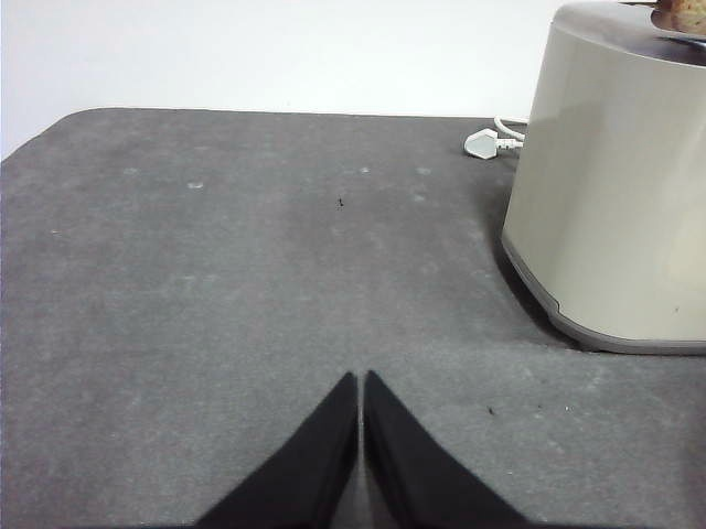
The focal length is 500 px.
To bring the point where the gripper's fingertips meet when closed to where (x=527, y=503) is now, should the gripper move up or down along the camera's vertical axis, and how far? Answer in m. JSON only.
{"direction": "down", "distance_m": 0.079}

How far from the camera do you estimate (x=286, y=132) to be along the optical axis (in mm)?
643

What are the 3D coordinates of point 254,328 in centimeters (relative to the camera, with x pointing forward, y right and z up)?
(32.2, -6.9, -4.1)

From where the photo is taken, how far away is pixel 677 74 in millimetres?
219

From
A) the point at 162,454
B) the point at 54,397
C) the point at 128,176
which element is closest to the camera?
the point at 162,454

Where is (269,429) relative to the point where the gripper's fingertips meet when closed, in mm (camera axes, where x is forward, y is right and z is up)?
(134, -48, -55)

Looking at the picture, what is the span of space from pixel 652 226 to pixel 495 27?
518 millimetres

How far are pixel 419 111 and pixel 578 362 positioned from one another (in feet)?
1.680

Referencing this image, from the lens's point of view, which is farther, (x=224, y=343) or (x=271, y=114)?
(x=271, y=114)

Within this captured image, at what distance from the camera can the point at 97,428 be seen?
253mm

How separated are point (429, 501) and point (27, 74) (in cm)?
80.1

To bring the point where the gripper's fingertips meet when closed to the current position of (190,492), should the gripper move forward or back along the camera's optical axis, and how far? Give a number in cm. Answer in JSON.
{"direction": "forward", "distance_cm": 10.3}

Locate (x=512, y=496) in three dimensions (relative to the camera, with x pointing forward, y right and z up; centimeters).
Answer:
(23.2, 6.9, -10.7)

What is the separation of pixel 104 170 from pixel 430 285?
368mm

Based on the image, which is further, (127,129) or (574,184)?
(127,129)

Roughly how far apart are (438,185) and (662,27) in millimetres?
289

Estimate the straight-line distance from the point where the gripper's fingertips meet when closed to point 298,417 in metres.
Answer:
0.153

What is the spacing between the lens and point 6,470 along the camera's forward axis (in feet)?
0.758

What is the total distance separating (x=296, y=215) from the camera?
45.4cm

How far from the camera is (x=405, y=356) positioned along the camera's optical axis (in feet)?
1.003

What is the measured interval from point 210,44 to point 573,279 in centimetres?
57.2

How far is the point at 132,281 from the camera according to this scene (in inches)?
14.16

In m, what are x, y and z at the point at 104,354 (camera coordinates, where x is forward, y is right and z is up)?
(0.297, -0.151, -0.053)

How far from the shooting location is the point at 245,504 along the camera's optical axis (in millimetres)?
72

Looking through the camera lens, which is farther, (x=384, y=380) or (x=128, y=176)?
(x=128, y=176)

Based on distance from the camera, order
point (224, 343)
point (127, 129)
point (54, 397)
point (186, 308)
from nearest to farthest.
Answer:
point (54, 397), point (224, 343), point (186, 308), point (127, 129)

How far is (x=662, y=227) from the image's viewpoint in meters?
0.252
